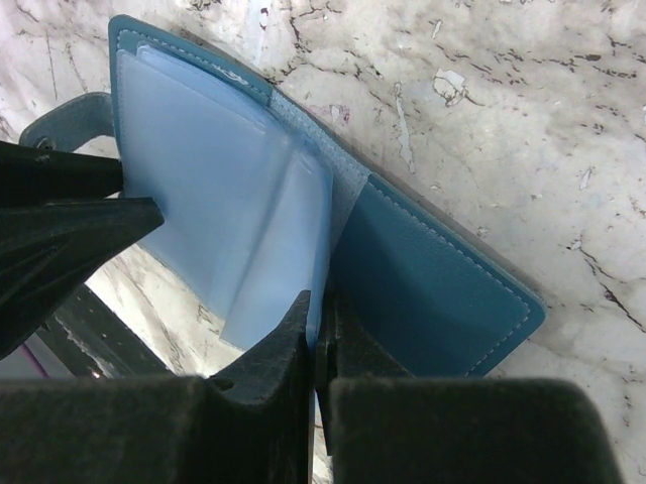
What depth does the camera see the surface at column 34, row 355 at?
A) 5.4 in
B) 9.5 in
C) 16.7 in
C
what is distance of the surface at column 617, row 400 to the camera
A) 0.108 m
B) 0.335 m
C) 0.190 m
A
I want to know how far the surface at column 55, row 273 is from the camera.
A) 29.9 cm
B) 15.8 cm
B
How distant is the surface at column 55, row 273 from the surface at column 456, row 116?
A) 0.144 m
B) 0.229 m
A
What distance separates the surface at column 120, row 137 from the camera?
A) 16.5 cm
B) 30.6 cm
A
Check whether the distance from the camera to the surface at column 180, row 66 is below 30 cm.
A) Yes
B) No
A
